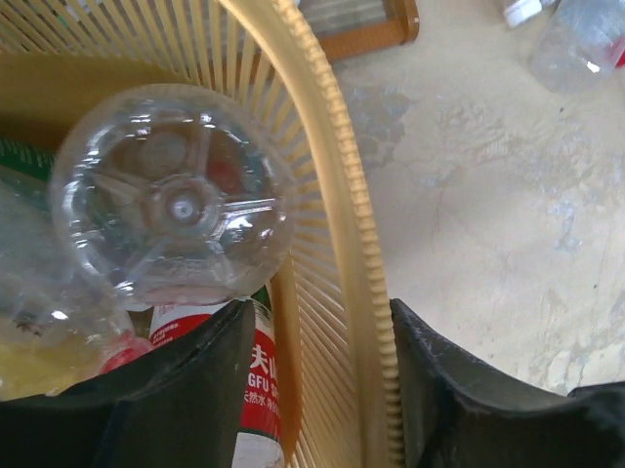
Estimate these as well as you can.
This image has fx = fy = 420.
Input: Estimate how far from the lens the spot at (442,67) is. Use inches. Leave out the unit.
Output: 15.8
Input: What's the camera's distance to the spot at (473,66)? Use inches. Leave out the unit.
Output: 16.0
Input: please estimate depth for the spot at (531,229)
Use inches. Leave out the unit.
Output: 16.8
Input: Can you estimate how far the spot at (531,229) is from the spot at (208,188)? Use inches. Leave out the unit.
Output: 14.7
Input: Give me the range from the camera to the spot at (208,188). Use inches. Leave out the unit.
Output: 6.6
Input: Find the distance between the spot at (89,157) and the camera. Use inches. Leave out the unit.
Output: 6.5
Input: how far away is the spot at (442,67) from the spot at (473,66)
Use inches. Leave out the unit.
Output: 1.3
